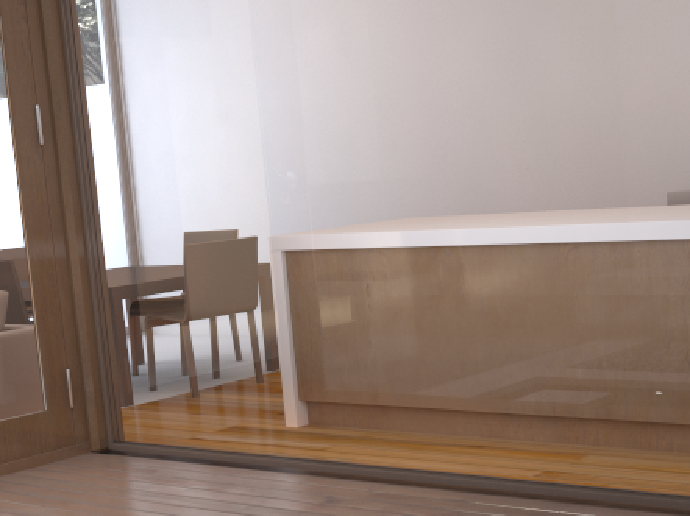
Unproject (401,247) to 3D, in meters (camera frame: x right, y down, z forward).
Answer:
(0.19, -0.03, 4.18)

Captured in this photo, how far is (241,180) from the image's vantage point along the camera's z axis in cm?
468

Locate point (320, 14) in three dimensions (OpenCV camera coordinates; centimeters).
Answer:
(-7, -77, 432)

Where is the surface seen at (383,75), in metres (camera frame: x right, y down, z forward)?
(0.12, -0.56, 4.16)

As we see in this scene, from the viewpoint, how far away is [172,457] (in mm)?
5195

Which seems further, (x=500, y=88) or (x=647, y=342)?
(x=500, y=88)

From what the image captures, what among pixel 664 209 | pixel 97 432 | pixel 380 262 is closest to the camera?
pixel 664 209

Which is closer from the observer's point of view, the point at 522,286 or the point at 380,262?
the point at 522,286

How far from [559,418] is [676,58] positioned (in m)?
1.11

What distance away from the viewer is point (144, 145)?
503 centimetres

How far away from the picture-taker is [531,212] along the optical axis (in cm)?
380

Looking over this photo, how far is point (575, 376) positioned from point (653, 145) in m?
0.72

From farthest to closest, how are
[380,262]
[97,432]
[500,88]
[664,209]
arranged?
[97,432] > [380,262] > [500,88] > [664,209]

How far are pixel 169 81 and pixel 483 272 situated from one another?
153 cm

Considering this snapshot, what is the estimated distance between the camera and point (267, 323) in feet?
15.3

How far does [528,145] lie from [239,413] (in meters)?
1.62

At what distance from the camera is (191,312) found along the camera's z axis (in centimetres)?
496

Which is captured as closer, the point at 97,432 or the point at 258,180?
the point at 258,180

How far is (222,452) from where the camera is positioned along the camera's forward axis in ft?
16.2

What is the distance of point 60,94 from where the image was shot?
5276mm

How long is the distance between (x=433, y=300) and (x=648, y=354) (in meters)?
0.80

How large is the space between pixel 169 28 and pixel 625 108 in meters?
1.94

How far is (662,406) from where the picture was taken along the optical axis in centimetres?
354
